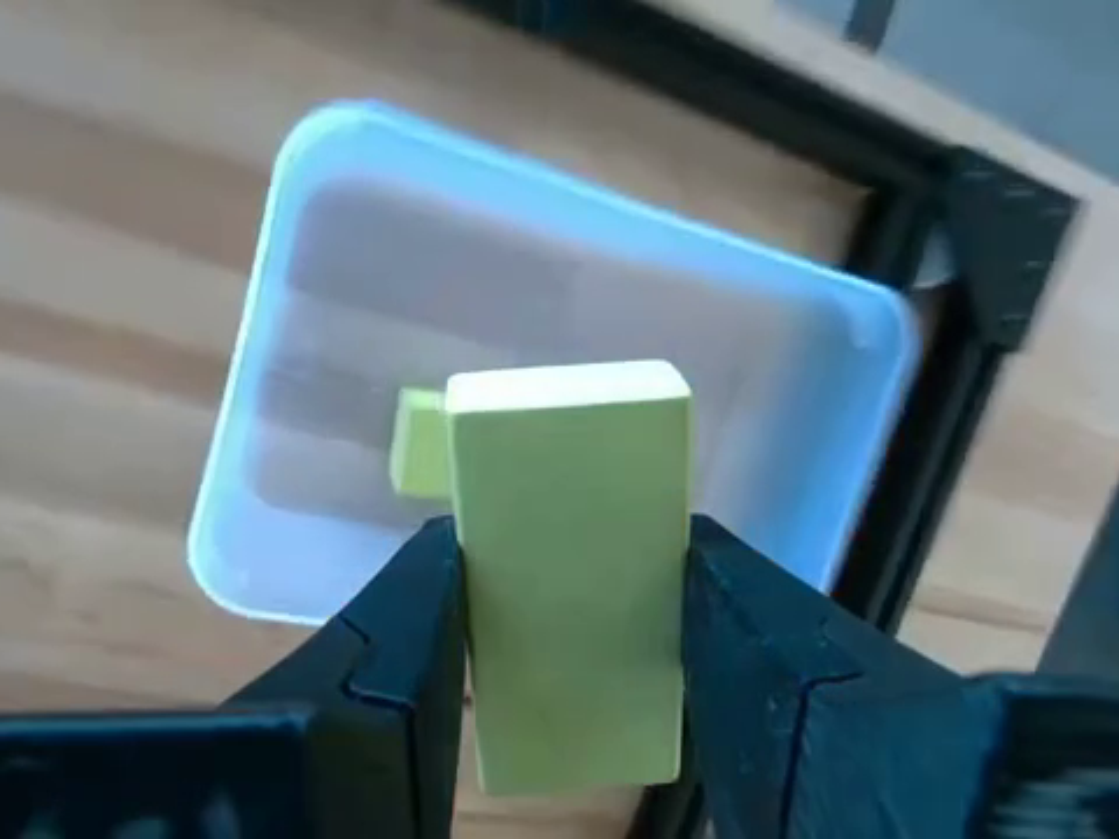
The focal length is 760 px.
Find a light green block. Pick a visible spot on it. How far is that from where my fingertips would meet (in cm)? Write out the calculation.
Where the fingertips would meet: pixel (562, 550), depth ≈ 10.9 cm
Light green block: pixel (572, 434), depth ≈ 9.0 cm
Forward = object depth − fingertip depth = 9.0 − 10.9 = -1.9 cm
Right of the fingertips ≈ -0.1 cm
Down from the fingertips ≈ -1.7 cm
Straight-line distance = √(forward² + right² + down²) = √((-1.9)² + (-0.1)² + (-1.7)²) = 2.6 cm
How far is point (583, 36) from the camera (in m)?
0.23
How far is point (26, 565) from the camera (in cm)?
24.0
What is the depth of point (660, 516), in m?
0.09
